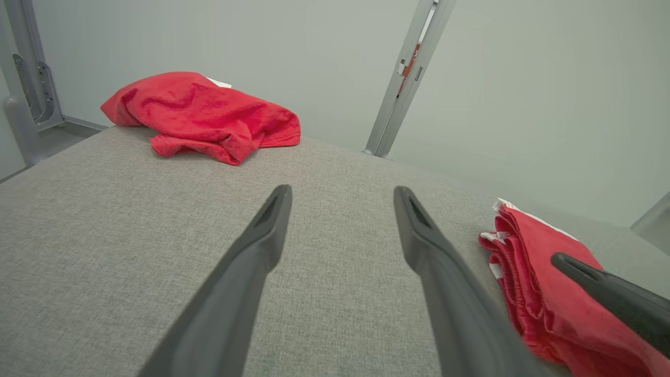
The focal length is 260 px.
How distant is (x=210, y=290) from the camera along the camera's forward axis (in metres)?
0.06

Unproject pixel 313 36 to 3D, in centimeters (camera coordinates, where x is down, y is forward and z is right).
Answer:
(-35.6, 62.8, -5.3)

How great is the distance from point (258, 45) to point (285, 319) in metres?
0.67

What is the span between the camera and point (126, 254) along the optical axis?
7.45 inches

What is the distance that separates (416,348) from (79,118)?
44.10 inches

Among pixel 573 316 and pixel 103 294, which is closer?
pixel 103 294

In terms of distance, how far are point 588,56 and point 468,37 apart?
0.31 metres

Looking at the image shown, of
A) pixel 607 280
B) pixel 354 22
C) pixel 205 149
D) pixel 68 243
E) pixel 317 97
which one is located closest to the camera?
pixel 607 280

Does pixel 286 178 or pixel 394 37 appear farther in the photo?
pixel 394 37

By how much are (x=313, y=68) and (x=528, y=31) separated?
527 mm

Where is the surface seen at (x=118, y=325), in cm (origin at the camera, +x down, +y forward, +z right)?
(9.2, 15.2, -13.5)

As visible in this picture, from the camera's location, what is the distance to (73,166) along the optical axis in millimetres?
256

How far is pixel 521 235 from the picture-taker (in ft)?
0.82

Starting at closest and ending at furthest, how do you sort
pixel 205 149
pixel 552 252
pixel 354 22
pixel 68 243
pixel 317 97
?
1. pixel 68 243
2. pixel 552 252
3. pixel 205 149
4. pixel 354 22
5. pixel 317 97

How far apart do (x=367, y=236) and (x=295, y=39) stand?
0.57m

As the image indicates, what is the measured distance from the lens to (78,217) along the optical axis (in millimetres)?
204

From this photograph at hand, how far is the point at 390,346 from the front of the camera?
184 mm

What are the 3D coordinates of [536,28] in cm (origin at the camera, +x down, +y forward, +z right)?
(-35.9, 58.2, 47.9)

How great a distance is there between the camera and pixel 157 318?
16.2cm

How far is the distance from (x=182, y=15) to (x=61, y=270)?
2.249ft

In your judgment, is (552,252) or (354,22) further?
(354,22)

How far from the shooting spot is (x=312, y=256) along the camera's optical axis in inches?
9.00

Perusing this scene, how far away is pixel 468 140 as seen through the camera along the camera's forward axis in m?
0.74
